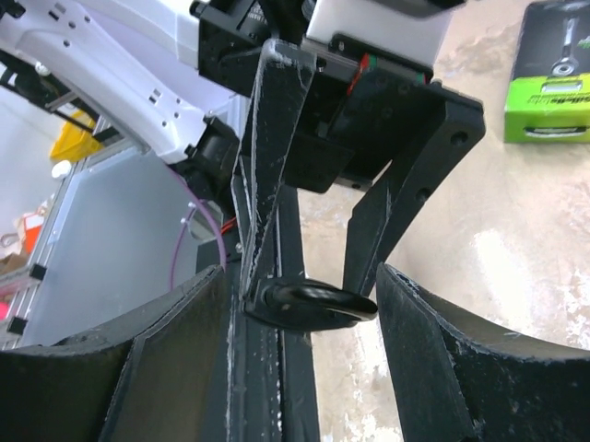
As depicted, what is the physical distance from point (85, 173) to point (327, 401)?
2.644 ft

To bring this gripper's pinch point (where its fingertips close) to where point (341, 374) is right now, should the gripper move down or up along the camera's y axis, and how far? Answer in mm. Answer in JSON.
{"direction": "down", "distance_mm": 135}

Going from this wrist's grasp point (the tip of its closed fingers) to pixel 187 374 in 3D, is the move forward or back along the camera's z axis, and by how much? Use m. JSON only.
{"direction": "back", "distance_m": 0.051}

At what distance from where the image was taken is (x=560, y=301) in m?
0.321

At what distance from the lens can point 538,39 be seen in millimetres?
412

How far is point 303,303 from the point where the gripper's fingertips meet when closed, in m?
0.031

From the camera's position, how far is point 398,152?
0.191 m

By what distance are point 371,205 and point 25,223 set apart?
2.873 m

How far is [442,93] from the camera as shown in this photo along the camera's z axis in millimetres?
158

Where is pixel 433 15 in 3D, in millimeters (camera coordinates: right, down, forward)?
(53, -85, 144)

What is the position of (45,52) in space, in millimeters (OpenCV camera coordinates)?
(-236, -160, 329)

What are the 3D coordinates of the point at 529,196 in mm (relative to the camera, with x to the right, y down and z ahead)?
(240, -32, 380)

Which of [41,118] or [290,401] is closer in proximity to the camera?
[290,401]

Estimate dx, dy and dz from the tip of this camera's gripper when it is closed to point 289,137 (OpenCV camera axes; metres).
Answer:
(-0.004, -0.058, 0.012)

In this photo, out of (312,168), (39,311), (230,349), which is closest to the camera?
(312,168)

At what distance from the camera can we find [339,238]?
45.9cm

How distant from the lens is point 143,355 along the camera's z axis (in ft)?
0.235

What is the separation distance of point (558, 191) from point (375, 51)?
318 mm

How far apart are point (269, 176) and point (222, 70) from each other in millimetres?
135

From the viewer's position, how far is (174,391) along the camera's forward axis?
0.089m

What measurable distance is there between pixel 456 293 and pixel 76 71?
0.432 m

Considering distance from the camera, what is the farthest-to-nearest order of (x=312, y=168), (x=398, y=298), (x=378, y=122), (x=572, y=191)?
(x=572, y=191)
(x=312, y=168)
(x=378, y=122)
(x=398, y=298)

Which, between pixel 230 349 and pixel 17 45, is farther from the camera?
pixel 230 349

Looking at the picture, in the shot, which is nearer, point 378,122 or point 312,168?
point 378,122

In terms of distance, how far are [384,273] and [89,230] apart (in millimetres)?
754

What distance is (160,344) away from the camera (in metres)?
0.080

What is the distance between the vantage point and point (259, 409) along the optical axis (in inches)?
15.31
